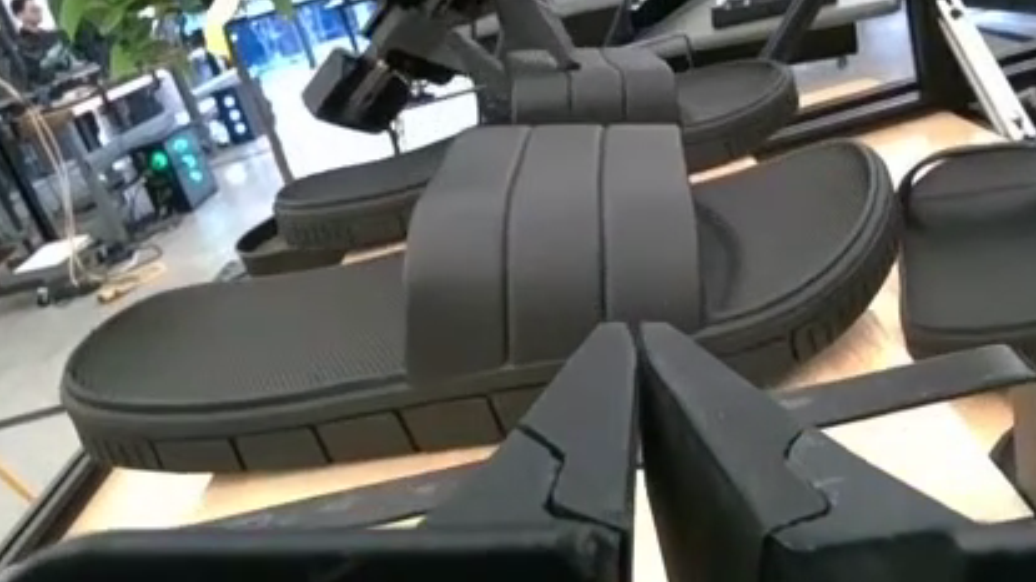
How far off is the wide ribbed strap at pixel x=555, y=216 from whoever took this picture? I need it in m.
roughly 0.203 metres
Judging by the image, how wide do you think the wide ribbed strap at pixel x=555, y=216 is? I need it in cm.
roughly 7.0 centimetres
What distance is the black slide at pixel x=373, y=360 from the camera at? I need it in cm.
roughly 21.6 centimetres
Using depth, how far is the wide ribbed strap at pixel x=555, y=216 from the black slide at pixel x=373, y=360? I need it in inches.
roughly 2.5 inches
